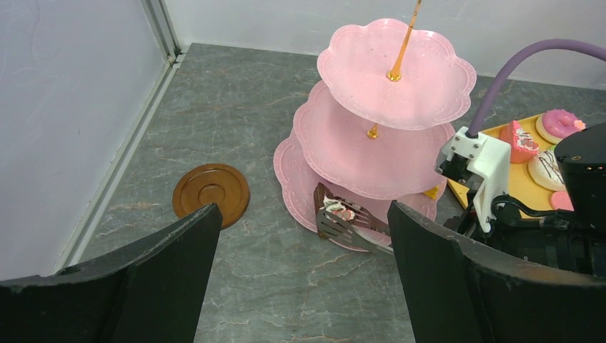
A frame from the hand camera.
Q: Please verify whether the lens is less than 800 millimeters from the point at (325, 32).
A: yep
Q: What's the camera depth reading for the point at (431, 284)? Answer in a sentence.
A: The distance from the camera to the point at (431, 284) is 99 millimeters.
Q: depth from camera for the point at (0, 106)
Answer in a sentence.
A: The estimated depth of the point at (0, 106) from the camera is 344 millimeters.
